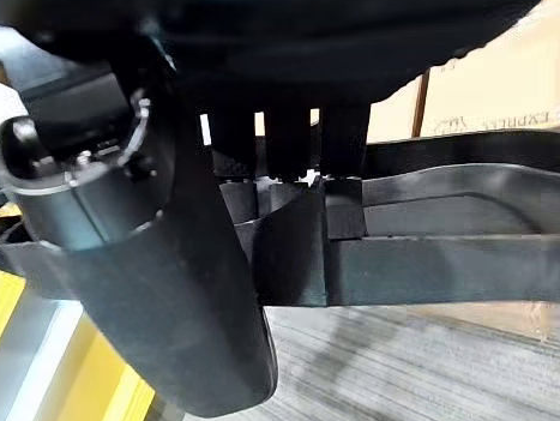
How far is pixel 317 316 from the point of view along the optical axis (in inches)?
33.23

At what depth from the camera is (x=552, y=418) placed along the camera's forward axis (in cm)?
53.4

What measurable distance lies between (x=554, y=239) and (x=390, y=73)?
0.050 m

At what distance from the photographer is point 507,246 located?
80mm

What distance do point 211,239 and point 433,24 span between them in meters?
0.046

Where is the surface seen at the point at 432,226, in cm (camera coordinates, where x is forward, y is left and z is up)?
(11.8, -4.8, -0.5)

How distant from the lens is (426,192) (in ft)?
0.434

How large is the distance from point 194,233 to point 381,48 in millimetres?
40

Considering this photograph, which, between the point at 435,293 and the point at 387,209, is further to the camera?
the point at 387,209

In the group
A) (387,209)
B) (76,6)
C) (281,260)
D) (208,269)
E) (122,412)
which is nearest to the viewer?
(76,6)

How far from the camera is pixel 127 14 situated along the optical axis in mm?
45

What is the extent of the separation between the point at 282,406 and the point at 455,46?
2.837 ft

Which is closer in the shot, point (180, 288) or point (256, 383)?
point (180, 288)

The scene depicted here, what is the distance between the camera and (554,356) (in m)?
0.569

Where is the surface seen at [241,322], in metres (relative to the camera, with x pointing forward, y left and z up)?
(0.073, 0.008, -0.023)

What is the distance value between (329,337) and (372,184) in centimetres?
73.2

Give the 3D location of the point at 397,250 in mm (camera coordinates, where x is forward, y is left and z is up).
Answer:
(84, -26, -9)

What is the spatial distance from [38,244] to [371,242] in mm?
65

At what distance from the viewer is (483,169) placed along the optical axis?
13.1 cm

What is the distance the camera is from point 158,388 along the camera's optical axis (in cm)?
7.6

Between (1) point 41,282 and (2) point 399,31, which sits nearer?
(2) point 399,31

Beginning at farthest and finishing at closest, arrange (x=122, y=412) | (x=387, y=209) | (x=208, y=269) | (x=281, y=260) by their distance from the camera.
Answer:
(x=122, y=412), (x=387, y=209), (x=281, y=260), (x=208, y=269)

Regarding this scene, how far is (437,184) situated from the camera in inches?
5.30
